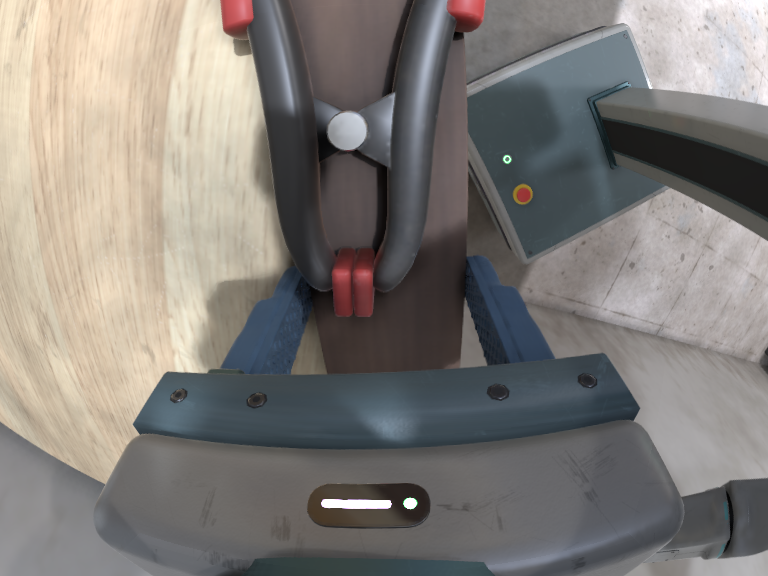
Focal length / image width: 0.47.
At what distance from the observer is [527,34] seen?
0.775m

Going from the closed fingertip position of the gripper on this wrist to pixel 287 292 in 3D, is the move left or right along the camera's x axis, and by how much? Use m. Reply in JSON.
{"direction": "left", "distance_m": 0.039}

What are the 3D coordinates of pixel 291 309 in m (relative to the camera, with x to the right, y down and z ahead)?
(-0.035, 0.008, 0.134)

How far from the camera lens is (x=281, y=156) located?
4.30 inches

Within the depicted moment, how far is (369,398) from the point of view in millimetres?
71

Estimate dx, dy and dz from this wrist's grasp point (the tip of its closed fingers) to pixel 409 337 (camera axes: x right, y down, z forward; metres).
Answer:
(0.011, 0.027, 0.009)

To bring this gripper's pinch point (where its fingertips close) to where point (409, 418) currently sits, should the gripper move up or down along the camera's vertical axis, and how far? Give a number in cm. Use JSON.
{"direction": "down", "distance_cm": 2.8}

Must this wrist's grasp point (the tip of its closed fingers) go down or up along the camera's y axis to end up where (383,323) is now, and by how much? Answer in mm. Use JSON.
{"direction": "down", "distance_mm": 20}

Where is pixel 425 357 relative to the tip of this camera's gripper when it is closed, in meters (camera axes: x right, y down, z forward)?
(0.020, 0.039, 0.015)

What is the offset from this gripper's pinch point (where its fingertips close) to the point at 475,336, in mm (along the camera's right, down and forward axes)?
(240, 132, 765)

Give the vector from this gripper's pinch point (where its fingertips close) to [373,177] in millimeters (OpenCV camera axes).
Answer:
(-5, -39, -28)

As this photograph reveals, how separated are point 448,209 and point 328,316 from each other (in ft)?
0.241

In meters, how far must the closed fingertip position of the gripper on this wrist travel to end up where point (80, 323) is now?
0.213

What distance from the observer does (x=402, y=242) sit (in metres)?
0.123

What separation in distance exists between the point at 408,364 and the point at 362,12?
0.159m

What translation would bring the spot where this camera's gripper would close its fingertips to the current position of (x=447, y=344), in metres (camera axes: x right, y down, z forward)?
(0.030, 0.031, 0.011)

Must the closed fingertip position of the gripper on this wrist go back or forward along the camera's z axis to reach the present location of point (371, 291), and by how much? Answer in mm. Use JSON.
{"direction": "back", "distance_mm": 32}

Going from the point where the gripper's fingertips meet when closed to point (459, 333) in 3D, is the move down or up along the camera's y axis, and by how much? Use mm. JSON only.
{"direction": "down", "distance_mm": 26}

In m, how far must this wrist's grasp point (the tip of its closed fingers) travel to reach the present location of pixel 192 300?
0.105

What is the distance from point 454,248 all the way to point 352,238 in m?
0.043
